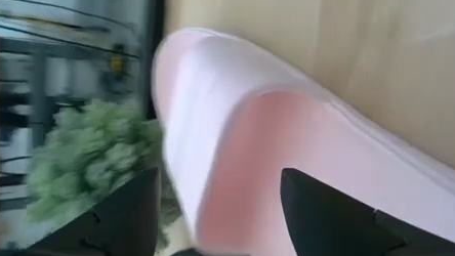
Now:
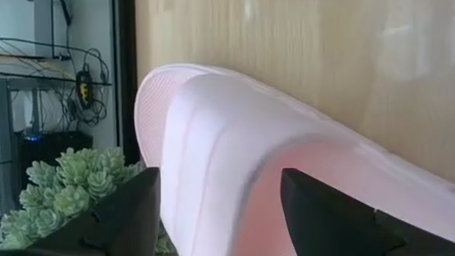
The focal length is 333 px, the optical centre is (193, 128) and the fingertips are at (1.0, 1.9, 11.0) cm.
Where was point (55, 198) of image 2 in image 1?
[78, 138]
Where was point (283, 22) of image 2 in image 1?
out of view
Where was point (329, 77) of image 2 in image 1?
[322, 49]
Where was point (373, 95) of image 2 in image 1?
[357, 66]
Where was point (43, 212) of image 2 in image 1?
[66, 148]
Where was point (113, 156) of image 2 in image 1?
[133, 108]
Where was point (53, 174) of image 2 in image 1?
[78, 120]
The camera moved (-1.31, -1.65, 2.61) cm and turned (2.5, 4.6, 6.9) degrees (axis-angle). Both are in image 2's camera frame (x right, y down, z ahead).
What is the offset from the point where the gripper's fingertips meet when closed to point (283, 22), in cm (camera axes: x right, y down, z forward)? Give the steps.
Same point in image 1: out of view, so can't triangulate
Depth by eye ≈ 16.3 cm
Right of the camera = (x - centre x) · depth / focal length = (283 - 193) · 16.3 / 333 = 4.4 cm
Down from the camera = (y - centre y) · depth / focal length = (22 - 128) · 16.3 / 333 = -5.2 cm
From the fingertips = (right, down, depth) - fingertips = (4.4, -5.2, 16.3) - (1.0, 1.9, 11.0) = (3.4, -7.1, 5.3) cm
Would closing now pinch that exact spot? no
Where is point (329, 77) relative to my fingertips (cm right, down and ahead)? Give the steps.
Same point in image 1: (322, 49)
Lens distortion: small
With the camera's turn undone = (322, 49) rotated by (-2.5, -4.6, -6.9) degrees = (282, 53)
Parallax in x = 282 - 329 = -47 px
Pixels from centre = 282 - 193 = 89 px
Depth = (focal length · move right - pixels from centre · move ahead) / parallax = (333 · (-1.31) - 89 · 2.61) / (-47) = (-436.23 - 232.29) / (-47) = -668.52 / (-47) = 14.2 cm
Right of the camera = (x - centre x) · depth / focal length = (329 - 193) · 14.2 / 333 = 5.8 cm
Down from the camera = (y - centre y) · depth / focal length = (77 - 128) · 14.2 / 333 = -2.2 cm
From the fingertips = (right, down, depth) - fingertips = (5.8, -2.2, 14.2) - (1.0, 1.9, 11.0) = (4.8, -4.1, 3.2) cm
Would closing now pinch that exact spot? no
